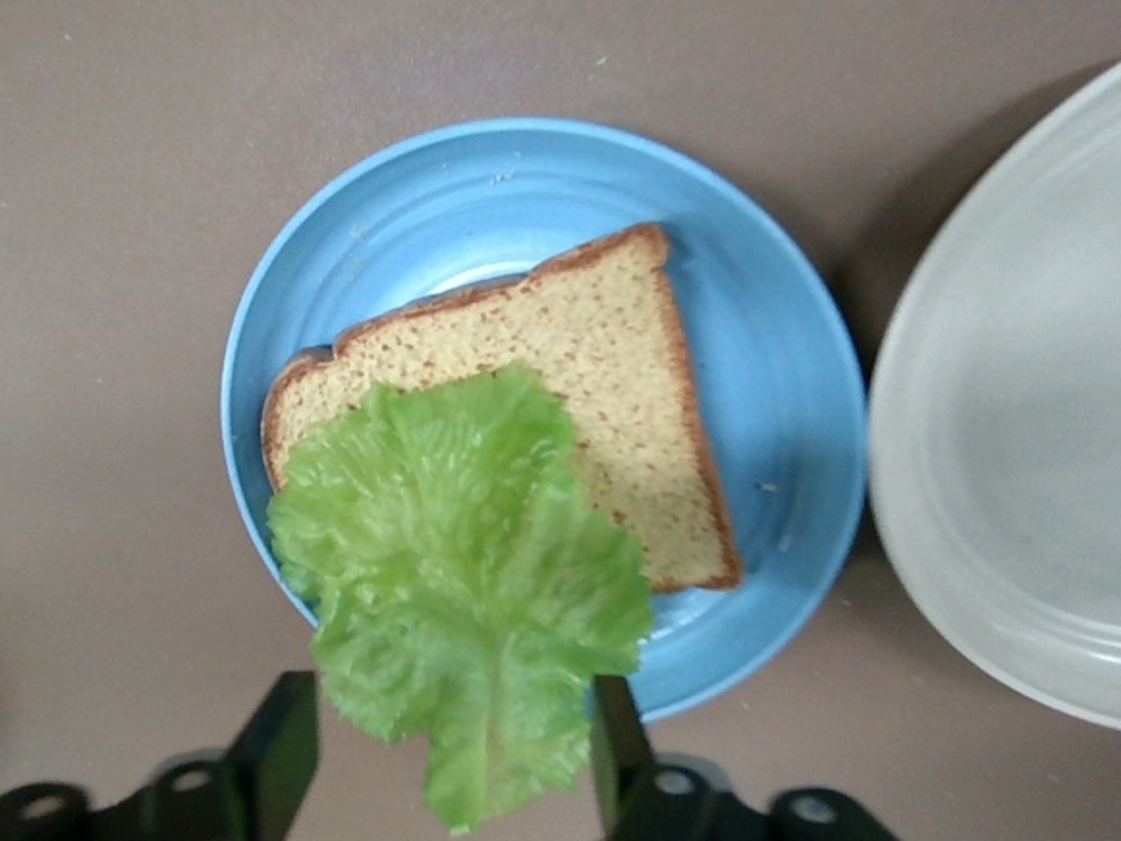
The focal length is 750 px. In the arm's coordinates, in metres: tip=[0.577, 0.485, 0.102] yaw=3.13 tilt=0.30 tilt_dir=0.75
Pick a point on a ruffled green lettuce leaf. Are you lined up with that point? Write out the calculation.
Ruffled green lettuce leaf: pixel (465, 593)
Going straight down, the gripper lands at: (517, 571)
Offset right in the picture ≈ -0.016 m
Offset up in the picture ≈ -0.010 m
Picture right, in the arm's axes = (cos(yaw), sin(yaw)) = (cos(3.13), sin(3.13)) = (-1.000, 0.012)
Picture up, in the arm's axes = (-sin(yaw), cos(yaw)) = (-0.012, -1.000)
Move = offset right × picture right + offset up × picture up = -0.016 × (-1.000, 0.012) + (-0.010) × (-0.012, -1.000) = (0.016, 0.010) m
Goal = tip + move = (0.577, 0.485) + (0.016, 0.010) = (0.593, 0.495) m
Distance to move = √(0.016² + 0.010²) = 0.019 m
Lined up (within 0.02 m)? 0.019 < 0.02, so yes
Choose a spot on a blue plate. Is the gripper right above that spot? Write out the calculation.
Blue plate: pixel (792, 361)
Going straight down, the gripper lands at: (517, 571)
Offset right in the picture ≈ 0.077 m
Offset up in the picture ≈ 0.061 m
Picture right, in the arm's axes = (cos(yaw), sin(yaw)) = (cos(3.13), sin(3.13)) = (-1.000, 0.012)
Picture up, in the arm's axes = (-sin(yaw), cos(yaw)) = (-0.012, -1.000)
Move = offset right × picture right + offset up × picture up = 0.077 × (-1.000, 0.012) + 0.061 × (-0.012, -1.000) = (-0.078, -0.060) m
Goal = tip + move = (0.577, 0.485) + (-0.078, -0.060) = (0.499, 0.425) m
Distance to move = √((-0.078)² + (-0.060)²) = 0.098 m
Lined up (within 0.02 m)? 0.098 ≥ 0.02, so no
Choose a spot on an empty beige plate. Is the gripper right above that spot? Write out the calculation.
Empty beige plate: pixel (1023, 477)
Going straight down, the gripper lands at: (517, 571)
Offset right in the picture ≈ 0.147 m
Offset up in the picture ≈ 0.027 m
Picture right, in the arm's axes = (cos(yaw), sin(yaw)) = (cos(3.13), sin(3.13)) = (-1.000, 0.012)
Picture up, in the arm's axes = (-sin(yaw), cos(yaw)) = (-0.012, -1.000)
Move = offset right × picture right + offset up × picture up = 0.147 × (-1.000, 0.012) + 0.027 × (-0.012, -1.000) = (-0.147, -0.025) m
Goal = tip + move = (0.577, 0.485) + (-0.147, -0.025) = (0.430, 0.460) m
Distance to move = √((-0.147)² + (-0.025)²) = 0.149 m
Lined up (within 0.02 m)? 0.149 ≥ 0.02, so no
